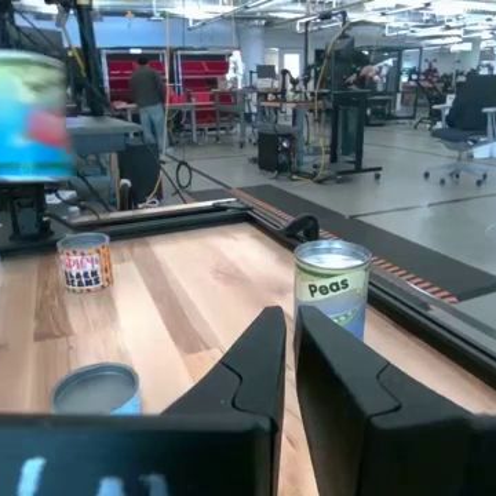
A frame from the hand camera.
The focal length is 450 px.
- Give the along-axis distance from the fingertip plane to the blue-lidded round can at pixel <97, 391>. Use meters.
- Approximately 0.194 m
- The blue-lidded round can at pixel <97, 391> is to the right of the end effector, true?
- No
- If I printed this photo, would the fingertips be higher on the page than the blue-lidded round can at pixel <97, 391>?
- Yes
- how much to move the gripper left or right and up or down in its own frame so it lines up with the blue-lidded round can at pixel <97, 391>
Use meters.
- 0.133 m left, 0.171 m down
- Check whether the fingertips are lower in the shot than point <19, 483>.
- No
